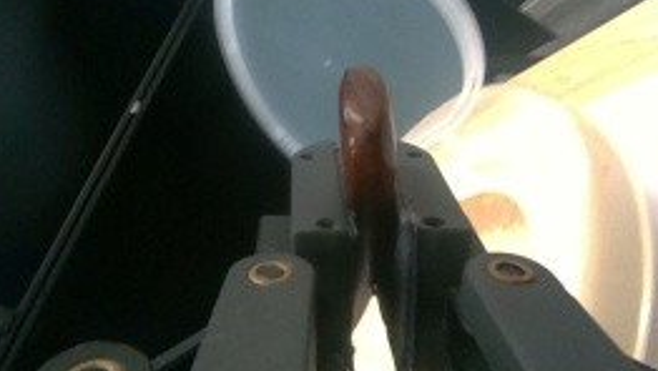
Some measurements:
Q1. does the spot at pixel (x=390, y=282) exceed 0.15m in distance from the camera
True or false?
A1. False

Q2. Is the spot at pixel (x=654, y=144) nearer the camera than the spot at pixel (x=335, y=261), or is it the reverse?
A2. In the comparison between the spot at pixel (x=654, y=144) and the spot at pixel (x=335, y=261), the closer to the camera is the spot at pixel (x=335, y=261).

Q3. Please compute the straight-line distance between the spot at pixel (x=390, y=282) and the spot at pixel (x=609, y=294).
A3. A string stretched from the spot at pixel (x=390, y=282) to the spot at pixel (x=609, y=294) would measure 0.094m.

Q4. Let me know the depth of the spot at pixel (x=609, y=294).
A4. The estimated depth of the spot at pixel (x=609, y=294) from the camera is 0.153m.

